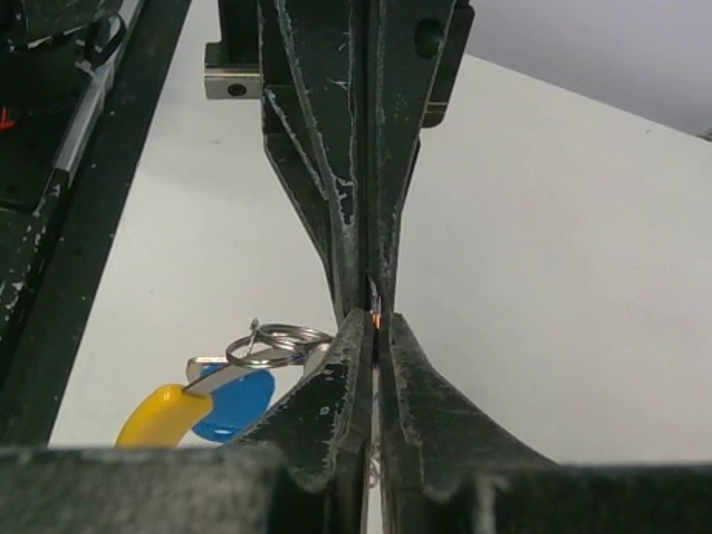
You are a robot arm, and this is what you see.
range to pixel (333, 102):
16.1 centimeters
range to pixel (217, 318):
43.9 centimeters
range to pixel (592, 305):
57.0 centimeters
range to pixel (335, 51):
15.7 centimeters
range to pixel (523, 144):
66.0 centimeters
